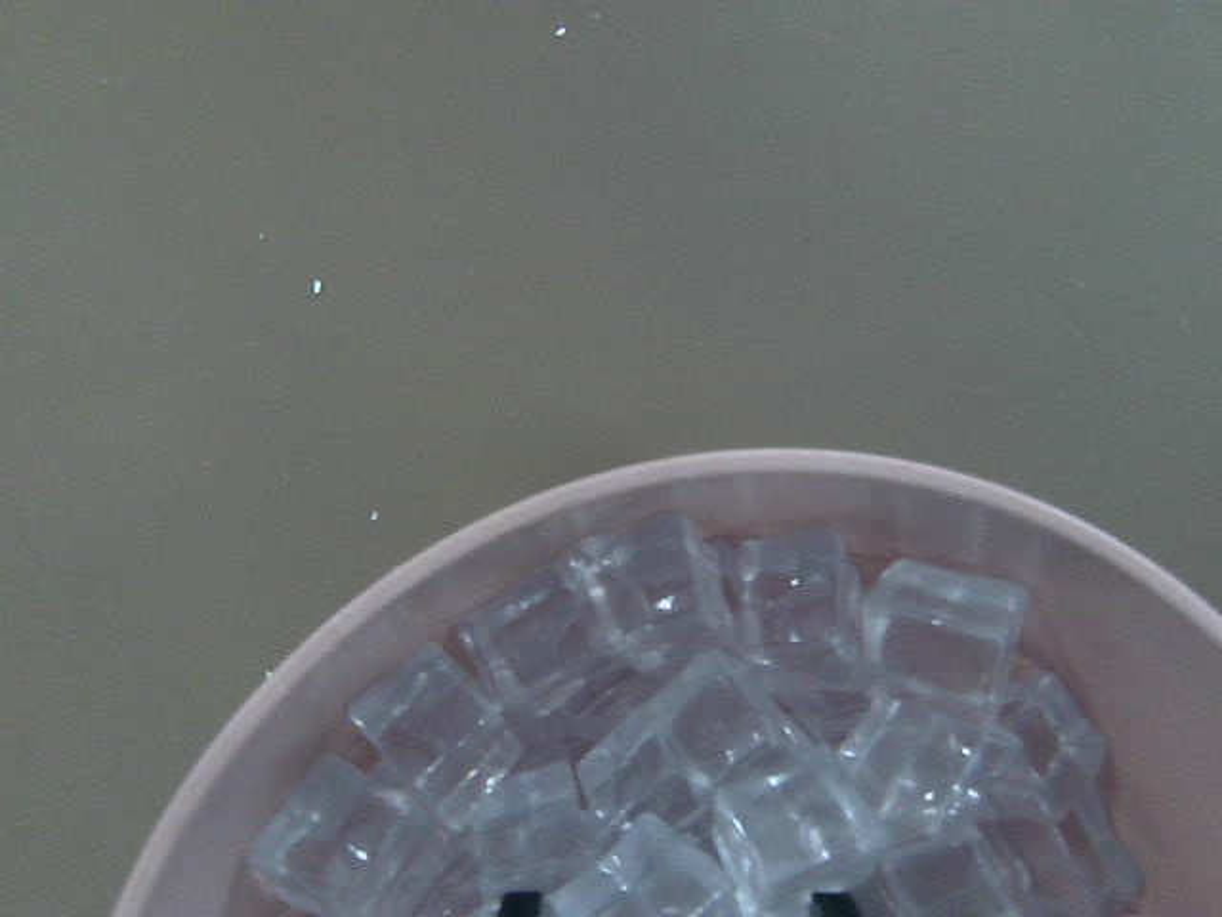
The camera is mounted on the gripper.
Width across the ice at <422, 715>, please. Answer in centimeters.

About 1.9 centimeters across.

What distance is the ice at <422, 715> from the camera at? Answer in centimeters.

I'd say 15.4 centimeters.

